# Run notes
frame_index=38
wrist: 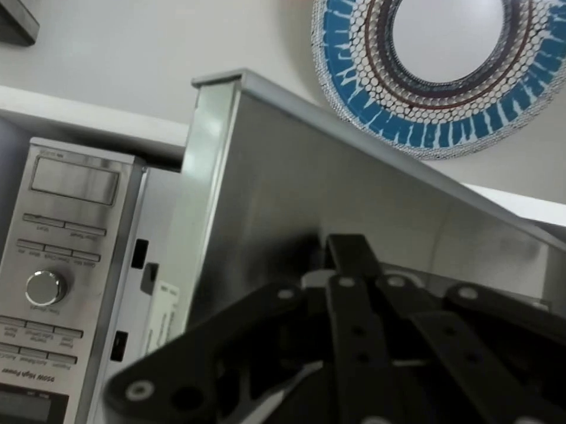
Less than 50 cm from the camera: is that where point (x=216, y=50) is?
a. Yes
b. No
b
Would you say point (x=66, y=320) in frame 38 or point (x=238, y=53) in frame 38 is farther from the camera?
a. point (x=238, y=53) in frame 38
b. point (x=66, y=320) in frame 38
a
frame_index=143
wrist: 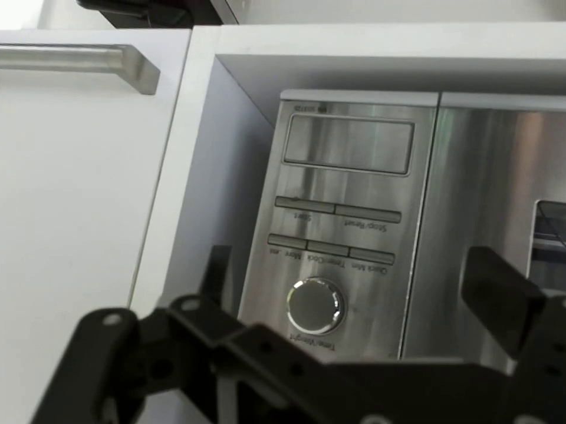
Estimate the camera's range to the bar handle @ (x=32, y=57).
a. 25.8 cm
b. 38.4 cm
a
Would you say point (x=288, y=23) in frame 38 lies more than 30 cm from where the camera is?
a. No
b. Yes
b
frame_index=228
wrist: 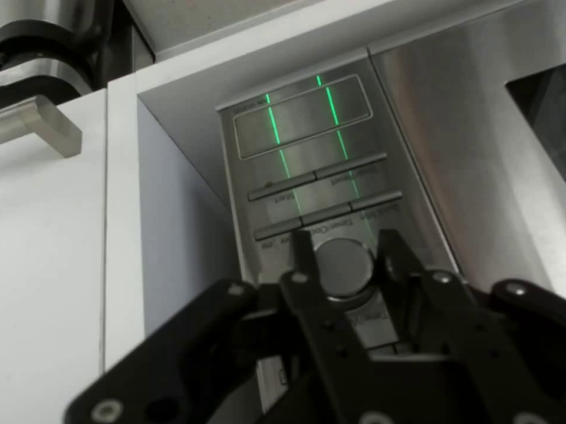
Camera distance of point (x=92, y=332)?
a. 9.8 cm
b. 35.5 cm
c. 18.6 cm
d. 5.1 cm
c
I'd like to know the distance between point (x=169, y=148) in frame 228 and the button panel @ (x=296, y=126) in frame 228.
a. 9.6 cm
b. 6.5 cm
a
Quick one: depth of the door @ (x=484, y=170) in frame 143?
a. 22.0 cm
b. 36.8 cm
a
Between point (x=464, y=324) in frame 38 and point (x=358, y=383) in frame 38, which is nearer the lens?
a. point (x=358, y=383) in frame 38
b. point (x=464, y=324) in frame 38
a
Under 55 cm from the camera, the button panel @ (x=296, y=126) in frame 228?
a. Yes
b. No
a
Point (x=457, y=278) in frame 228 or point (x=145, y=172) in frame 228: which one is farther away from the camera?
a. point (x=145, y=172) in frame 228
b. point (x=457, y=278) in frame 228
a
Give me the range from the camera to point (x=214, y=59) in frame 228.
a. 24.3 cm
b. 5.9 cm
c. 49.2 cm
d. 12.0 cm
a
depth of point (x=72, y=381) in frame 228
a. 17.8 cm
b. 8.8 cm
a
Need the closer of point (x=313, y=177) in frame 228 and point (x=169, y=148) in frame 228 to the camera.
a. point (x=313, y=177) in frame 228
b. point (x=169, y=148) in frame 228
a
